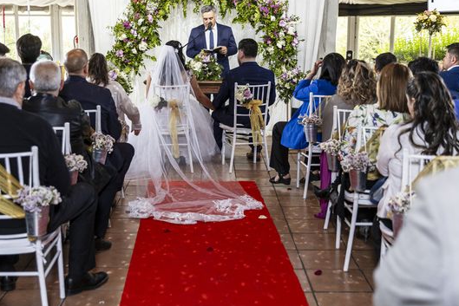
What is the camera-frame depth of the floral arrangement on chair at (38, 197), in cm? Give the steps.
Edges: (15, 199), (61, 198)
Actual span parallel to the image plane: about 21.0 cm
Span in pixels = sqrt((61 - 15)^2 + (199 - 198)^2) = 46 px
Focal length: about 560 px
Depth = focal length * actual span / span in pixels = 560 * 21.0 / 46 = 255.7 cm
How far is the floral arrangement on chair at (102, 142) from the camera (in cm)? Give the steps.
Edges: (92, 139), (114, 145)
Actual span parallel to the image plane: about 14.9 cm
Span in pixels = sqrt((114 - 92)^2 + (145 - 139)^2) = 23 px
Depth = focal length * actual span / span in pixels = 560 * 14.9 / 23 = 362.8 cm
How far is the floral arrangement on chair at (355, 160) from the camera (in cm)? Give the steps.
Edges: (340, 162), (370, 161)
Actual span parallel to the image plane: about 17.1 cm
Span in pixels = sqrt((370 - 340)^2 + (162 - 161)^2) = 30 px
Depth = focal length * actual span / span in pixels = 560 * 17.1 / 30 = 319.2 cm
